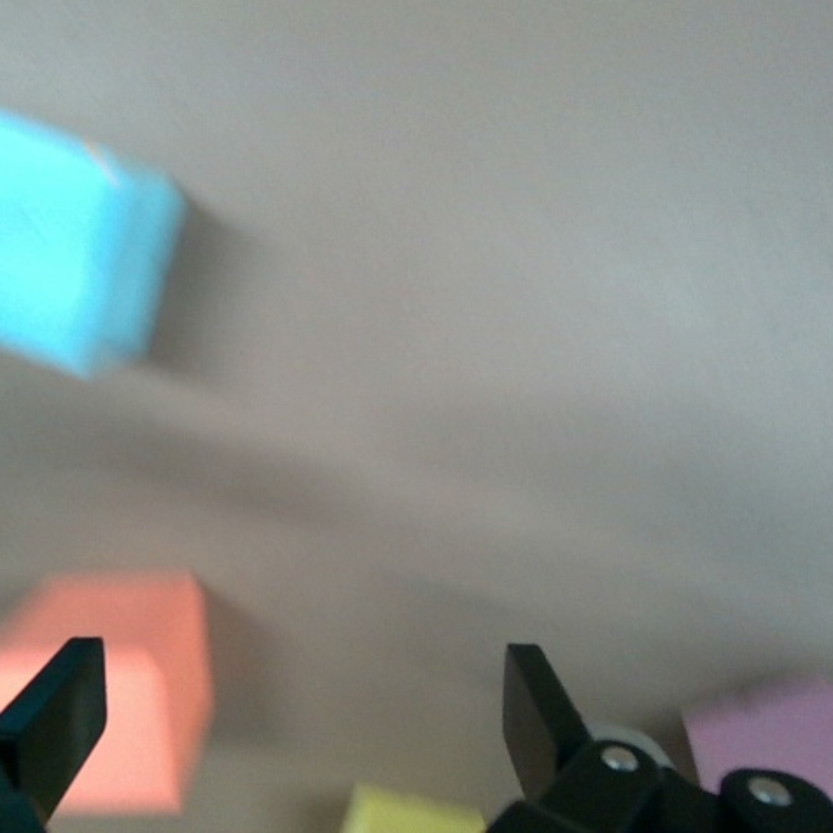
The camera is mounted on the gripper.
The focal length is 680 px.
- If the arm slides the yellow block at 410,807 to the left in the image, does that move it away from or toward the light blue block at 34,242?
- Toward.
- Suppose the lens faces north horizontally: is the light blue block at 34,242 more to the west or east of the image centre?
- West.
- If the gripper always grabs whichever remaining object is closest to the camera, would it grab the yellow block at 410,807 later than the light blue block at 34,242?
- Yes.
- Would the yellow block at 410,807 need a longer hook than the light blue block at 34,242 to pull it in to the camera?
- Yes.
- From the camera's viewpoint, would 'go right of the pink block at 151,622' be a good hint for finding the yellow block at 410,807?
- Yes.
